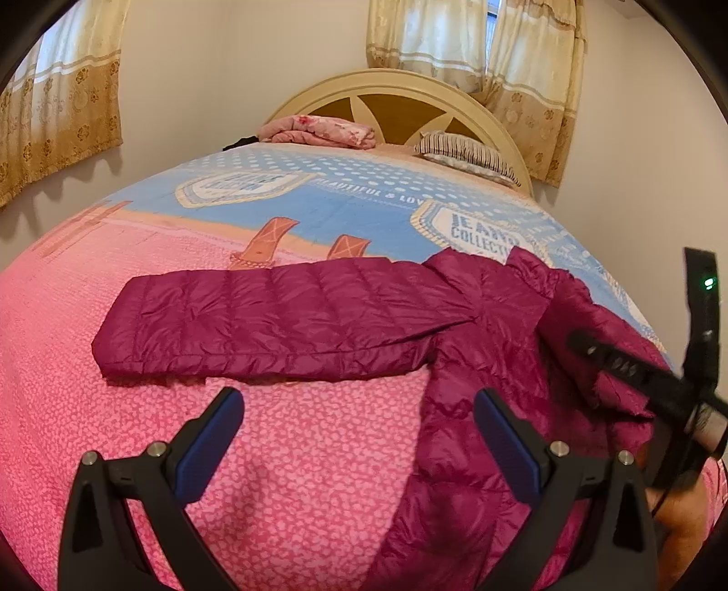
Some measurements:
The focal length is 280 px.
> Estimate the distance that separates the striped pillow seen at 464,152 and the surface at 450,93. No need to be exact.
My estimate is 0.47 m.
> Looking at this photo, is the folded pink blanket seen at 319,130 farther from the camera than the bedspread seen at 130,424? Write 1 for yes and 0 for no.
1
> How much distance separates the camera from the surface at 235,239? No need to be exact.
Close to 0.36 m.
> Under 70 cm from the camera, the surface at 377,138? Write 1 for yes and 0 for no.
0
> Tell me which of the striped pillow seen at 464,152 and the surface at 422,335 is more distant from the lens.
The farther one is the striped pillow seen at 464,152.
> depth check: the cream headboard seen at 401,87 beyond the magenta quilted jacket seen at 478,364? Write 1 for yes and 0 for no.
1
